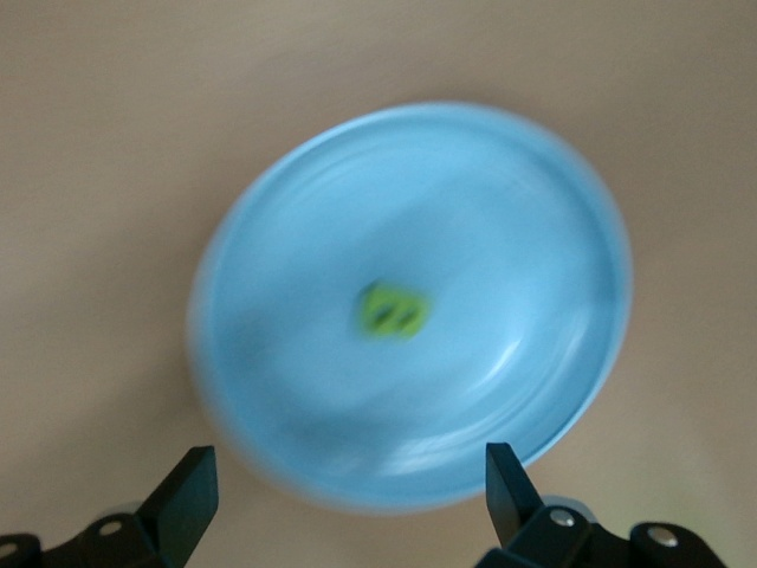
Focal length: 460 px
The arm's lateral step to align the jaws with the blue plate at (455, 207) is 4.6 centimeters to the right.
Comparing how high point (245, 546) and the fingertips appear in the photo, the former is lower.
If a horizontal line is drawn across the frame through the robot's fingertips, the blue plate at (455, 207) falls above it.
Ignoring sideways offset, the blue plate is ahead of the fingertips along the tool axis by 5.9 centimeters.
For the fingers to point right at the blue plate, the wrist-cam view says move up.
